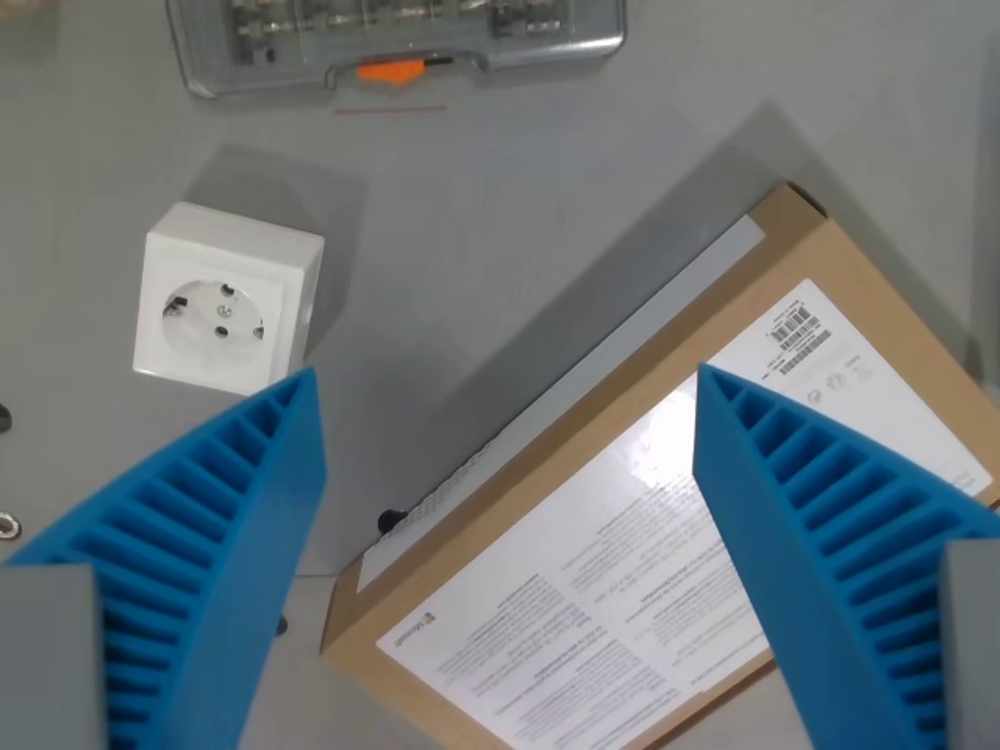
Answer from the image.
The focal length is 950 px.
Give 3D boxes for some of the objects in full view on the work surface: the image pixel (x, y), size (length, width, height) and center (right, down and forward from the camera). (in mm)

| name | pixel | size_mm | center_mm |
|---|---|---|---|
| white power socket | [227, 300] | [64, 61, 50] | [-110, -32, 398] |

